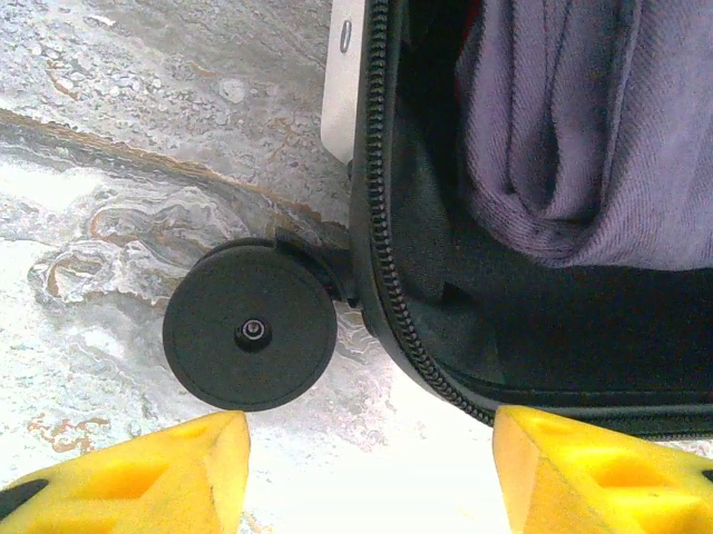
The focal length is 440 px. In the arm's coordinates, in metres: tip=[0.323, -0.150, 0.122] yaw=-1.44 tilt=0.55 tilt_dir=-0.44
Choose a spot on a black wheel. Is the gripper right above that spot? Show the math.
Black wheel: at (251, 327)
Going straight down, the gripper lands at: (311, 370)
Error right in the image ≈ -0.020 m
Error up in the image ≈ 0.016 m
Image right, in the arm's axes = (cos(yaw), sin(yaw)) = (cos(-1.44), sin(-1.44)) = (0.130, -0.991)
Image up, in the arm's axes = (-sin(yaw), cos(yaw)) = (0.991, 0.130)
Move = error right × image right + error up × image up = -0.020 × (0.130, -0.991) + 0.016 × (0.991, 0.130) = (0.013, 0.022) m
Goal = tip + move = (0.323, -0.150) + (0.013, 0.022) = (0.336, -0.128) m
Distance to move = √(0.013² + 0.022²) = 0.026 m
Lined up (within 0.02 m)? 0.026 ≥ 0.02, so no
